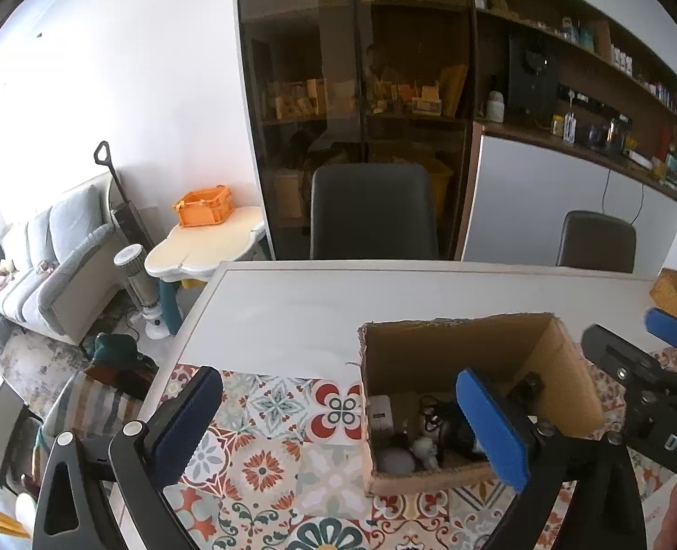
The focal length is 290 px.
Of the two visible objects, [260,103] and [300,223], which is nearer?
[260,103]

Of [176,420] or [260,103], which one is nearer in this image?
[176,420]

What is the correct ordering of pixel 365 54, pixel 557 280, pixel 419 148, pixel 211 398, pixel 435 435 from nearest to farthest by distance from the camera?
1. pixel 211 398
2. pixel 435 435
3. pixel 557 280
4. pixel 365 54
5. pixel 419 148

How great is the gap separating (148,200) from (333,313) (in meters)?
1.72

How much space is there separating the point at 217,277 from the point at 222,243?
26.96 inches

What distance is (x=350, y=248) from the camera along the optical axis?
88.7 centimetres

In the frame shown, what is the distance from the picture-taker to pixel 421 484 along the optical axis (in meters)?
0.19

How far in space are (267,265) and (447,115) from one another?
2.813 ft

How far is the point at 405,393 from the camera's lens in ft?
1.14

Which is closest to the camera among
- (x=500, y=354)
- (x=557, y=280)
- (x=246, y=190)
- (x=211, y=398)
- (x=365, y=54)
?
(x=211, y=398)

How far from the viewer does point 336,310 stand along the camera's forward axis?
504mm

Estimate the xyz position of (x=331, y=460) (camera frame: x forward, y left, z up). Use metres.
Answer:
(0.295, 0.008, -0.226)

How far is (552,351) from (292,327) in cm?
39.6

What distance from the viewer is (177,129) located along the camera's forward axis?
126.4 centimetres

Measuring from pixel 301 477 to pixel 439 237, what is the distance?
1.18 metres

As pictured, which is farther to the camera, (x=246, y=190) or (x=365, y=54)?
(x=246, y=190)

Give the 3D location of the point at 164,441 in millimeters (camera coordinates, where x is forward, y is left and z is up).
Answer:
(63, 53, -49)

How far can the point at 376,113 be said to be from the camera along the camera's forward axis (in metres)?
0.92

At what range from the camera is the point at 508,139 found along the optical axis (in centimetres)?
77.7

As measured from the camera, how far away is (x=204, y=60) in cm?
103.6

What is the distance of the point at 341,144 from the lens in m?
1.04

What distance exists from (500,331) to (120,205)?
1.90 metres

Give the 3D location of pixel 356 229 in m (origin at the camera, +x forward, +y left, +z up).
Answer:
(0.871, -0.055, 0.141)
